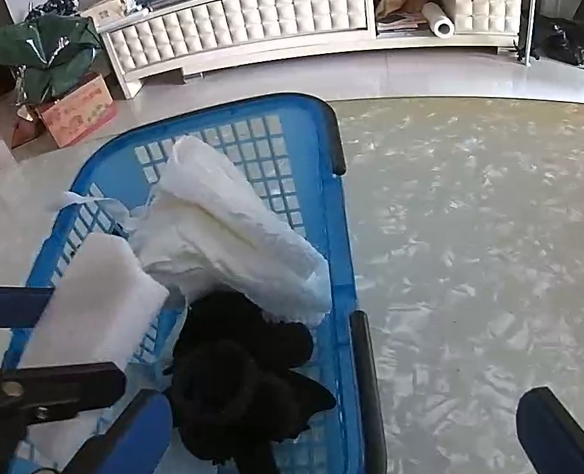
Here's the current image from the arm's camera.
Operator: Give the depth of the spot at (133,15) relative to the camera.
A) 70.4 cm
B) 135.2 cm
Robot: B
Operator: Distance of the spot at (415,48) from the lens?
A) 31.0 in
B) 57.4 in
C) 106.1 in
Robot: B
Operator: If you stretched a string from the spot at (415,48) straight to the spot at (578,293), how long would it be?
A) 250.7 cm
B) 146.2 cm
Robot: B
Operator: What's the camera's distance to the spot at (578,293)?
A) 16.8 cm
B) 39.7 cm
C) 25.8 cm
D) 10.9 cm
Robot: C
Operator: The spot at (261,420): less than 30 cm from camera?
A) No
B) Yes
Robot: B
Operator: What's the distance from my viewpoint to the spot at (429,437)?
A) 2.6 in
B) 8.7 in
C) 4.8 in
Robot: B
